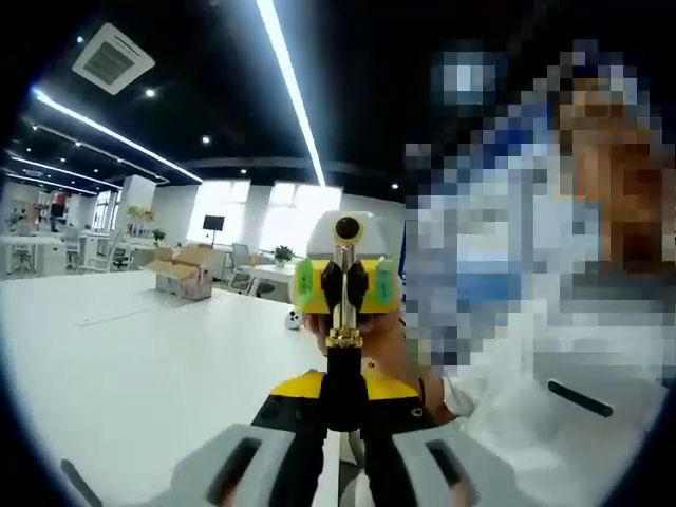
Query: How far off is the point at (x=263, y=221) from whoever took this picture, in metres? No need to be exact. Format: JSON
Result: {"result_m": 5.5}
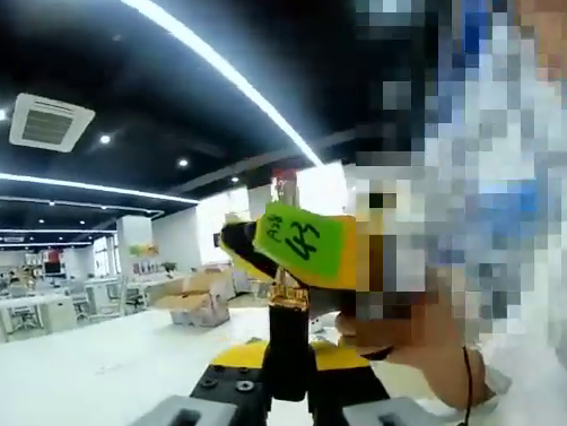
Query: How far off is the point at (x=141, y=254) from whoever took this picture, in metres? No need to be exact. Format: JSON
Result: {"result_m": 4.4}
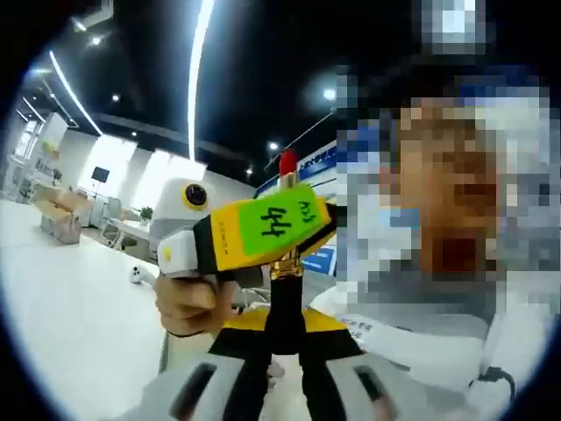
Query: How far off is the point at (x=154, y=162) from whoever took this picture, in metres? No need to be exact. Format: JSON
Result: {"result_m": 4.1}
